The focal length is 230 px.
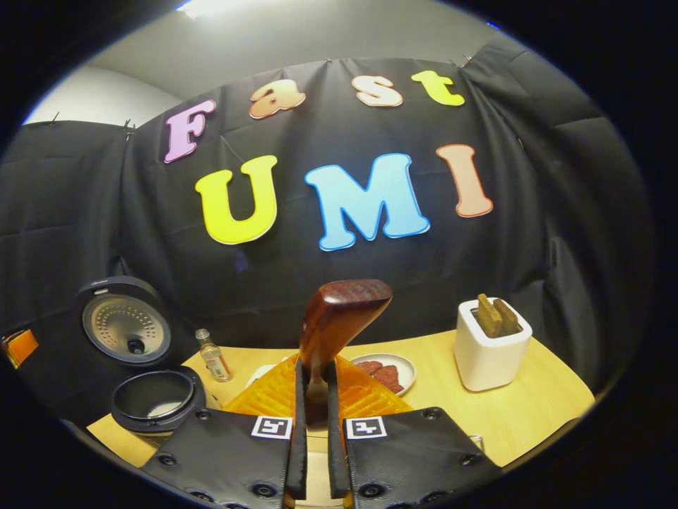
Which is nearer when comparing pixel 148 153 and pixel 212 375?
pixel 212 375

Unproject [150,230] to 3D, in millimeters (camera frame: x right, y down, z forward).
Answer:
(-864, -132, 771)

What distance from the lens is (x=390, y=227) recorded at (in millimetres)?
753

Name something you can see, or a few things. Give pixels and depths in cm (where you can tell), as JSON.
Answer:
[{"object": "holder", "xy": [489, 350], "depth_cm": 30.6}, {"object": "cooker", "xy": [153, 399]}, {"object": "small bottle", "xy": [212, 355], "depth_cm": 50.8}, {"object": "spoon handle", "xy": [338, 322], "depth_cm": 7.8}]

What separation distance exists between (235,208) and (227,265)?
245mm

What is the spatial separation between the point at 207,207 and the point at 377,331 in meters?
0.841

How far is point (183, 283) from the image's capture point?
0.785 meters

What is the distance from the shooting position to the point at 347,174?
2.469 ft

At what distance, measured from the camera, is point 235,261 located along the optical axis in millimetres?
777

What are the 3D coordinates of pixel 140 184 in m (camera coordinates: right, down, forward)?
(-0.993, -0.419, 0.765)

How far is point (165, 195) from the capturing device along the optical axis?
769 millimetres

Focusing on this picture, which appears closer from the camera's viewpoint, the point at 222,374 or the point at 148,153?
the point at 222,374

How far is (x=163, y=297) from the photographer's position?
0.786 metres

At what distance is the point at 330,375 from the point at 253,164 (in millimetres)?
849

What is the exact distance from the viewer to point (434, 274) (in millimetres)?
756

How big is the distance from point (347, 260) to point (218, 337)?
0.652m

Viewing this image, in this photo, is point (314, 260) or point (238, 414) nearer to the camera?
point (238, 414)

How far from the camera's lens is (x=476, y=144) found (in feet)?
2.366
